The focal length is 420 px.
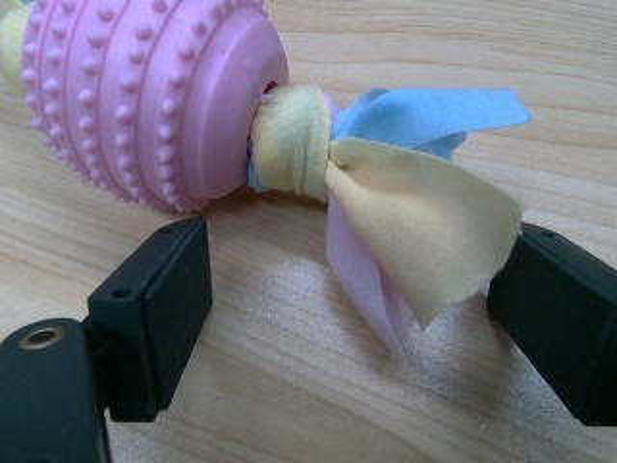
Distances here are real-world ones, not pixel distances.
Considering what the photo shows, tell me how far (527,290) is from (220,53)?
0.072 metres

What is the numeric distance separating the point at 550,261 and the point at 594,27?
0.131 m

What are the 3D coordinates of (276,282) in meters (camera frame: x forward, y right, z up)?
(0.106, -0.008, -0.013)

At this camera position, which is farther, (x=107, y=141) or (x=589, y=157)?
(x=589, y=157)

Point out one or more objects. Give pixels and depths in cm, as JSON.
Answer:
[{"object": "pink studded ball", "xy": [147, 95], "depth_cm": 7.5}]

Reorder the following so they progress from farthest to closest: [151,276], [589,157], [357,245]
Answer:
[589,157] → [357,245] → [151,276]

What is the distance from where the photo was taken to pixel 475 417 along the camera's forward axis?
0.294 ft

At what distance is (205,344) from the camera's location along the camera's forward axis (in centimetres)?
9.8

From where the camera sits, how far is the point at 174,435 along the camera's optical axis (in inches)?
3.51

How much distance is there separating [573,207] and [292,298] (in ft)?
0.271

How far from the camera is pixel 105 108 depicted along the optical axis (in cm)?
7.7

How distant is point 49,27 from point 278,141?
0.152 ft

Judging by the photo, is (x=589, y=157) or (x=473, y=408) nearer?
(x=473, y=408)

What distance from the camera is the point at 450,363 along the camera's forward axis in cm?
9.5

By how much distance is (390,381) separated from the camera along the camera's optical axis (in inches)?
3.69

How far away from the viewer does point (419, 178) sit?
7.9 centimetres

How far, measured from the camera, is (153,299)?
0.207 feet

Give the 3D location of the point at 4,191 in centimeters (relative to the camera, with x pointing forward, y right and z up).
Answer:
(11.9, -8.6, 1.1)
